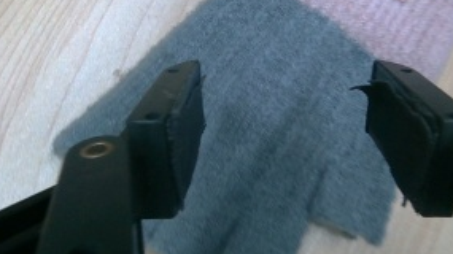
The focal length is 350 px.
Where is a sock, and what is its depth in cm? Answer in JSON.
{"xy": [285, 35], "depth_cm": 14.6}
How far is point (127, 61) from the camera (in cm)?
14.5
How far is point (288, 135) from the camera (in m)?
0.14
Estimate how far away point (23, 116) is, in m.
0.13
